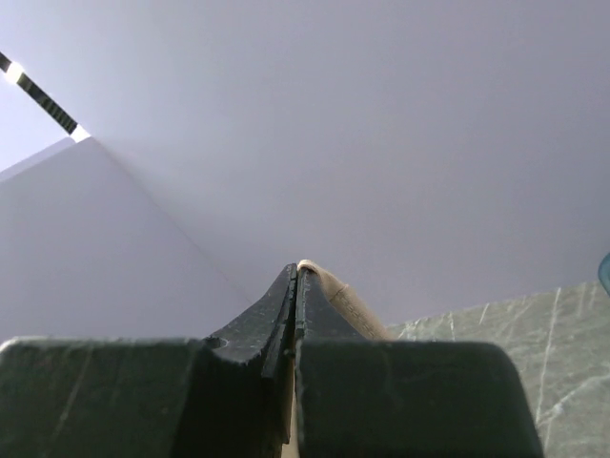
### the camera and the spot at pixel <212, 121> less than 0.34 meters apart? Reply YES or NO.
NO

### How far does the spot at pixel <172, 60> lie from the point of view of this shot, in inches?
29.9 inches or so.

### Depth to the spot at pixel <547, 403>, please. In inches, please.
Roughly 24.2 inches from the viewpoint.

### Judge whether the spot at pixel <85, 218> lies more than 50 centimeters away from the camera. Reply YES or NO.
YES

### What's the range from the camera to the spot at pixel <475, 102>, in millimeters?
About 627 millimeters.

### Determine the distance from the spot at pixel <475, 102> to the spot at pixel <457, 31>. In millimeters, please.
Best guess: 119 millimeters.

